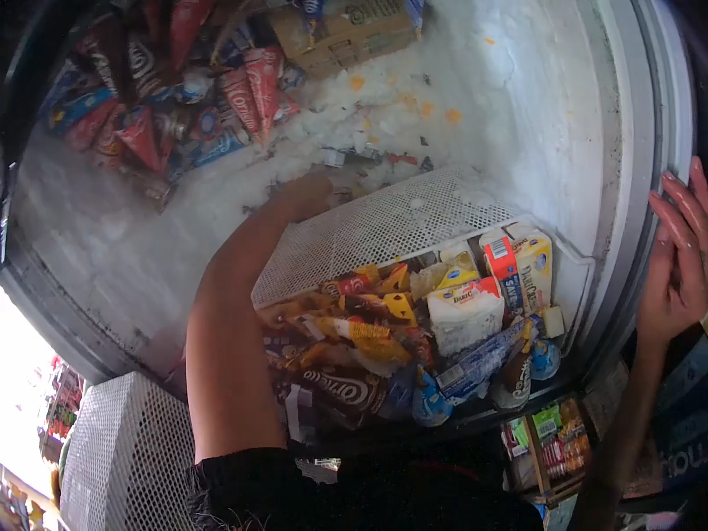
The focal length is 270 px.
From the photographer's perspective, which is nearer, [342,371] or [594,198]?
[594,198]

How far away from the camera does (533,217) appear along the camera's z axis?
250 mm

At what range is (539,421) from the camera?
693 mm

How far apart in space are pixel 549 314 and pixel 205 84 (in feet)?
1.67

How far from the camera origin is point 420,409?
28.8 cm

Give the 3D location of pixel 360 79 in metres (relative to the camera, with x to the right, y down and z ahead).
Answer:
(0.014, -0.312, 0.379)

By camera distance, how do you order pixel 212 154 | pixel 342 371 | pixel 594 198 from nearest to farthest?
1. pixel 594 198
2. pixel 342 371
3. pixel 212 154

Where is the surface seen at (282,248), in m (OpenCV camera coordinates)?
(-0.118, -0.028, 0.440)

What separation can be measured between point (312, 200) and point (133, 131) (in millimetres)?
331

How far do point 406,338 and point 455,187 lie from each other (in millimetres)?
223

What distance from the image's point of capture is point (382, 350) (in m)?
0.25

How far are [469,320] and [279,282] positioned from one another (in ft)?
0.83

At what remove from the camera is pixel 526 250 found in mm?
218

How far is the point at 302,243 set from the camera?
16.74 inches

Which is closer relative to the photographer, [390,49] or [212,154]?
[390,49]

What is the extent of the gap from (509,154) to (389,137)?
0.29 m

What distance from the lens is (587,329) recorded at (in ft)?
0.77

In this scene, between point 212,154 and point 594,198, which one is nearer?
point 594,198

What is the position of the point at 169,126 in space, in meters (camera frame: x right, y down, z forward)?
(-0.244, -0.188, 0.266)

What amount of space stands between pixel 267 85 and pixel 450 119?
292mm

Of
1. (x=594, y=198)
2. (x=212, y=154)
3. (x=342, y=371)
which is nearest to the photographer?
(x=594, y=198)

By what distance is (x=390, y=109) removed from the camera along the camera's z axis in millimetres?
450

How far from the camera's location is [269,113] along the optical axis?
337 millimetres
